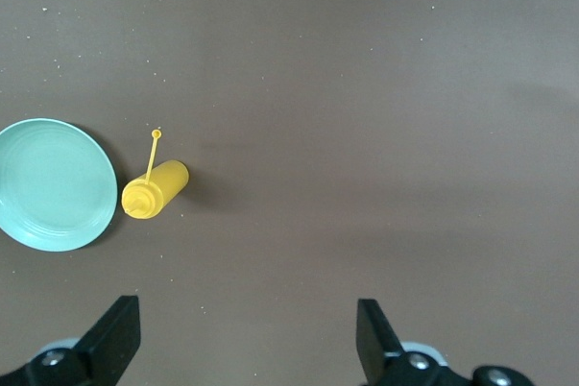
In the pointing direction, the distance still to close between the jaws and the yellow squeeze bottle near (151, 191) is 25.8 centimetres.
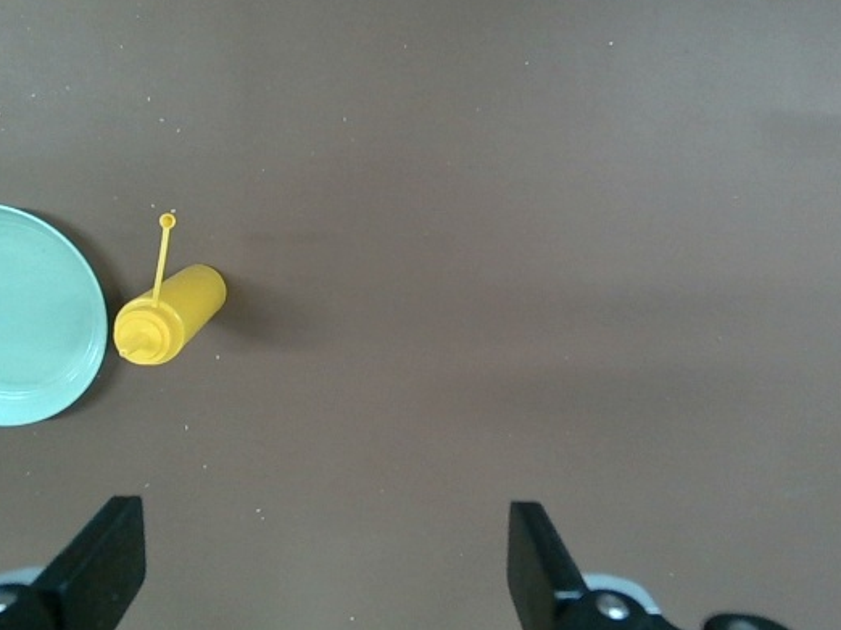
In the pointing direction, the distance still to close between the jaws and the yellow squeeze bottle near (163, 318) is 25.5 centimetres.
